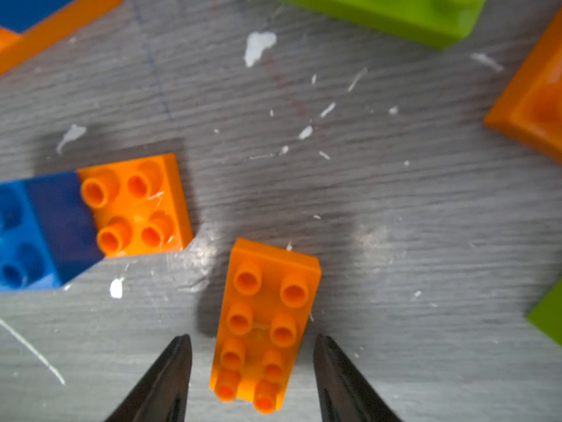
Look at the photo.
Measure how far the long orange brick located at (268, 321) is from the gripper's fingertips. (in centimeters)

1.8 cm from the fingertips.

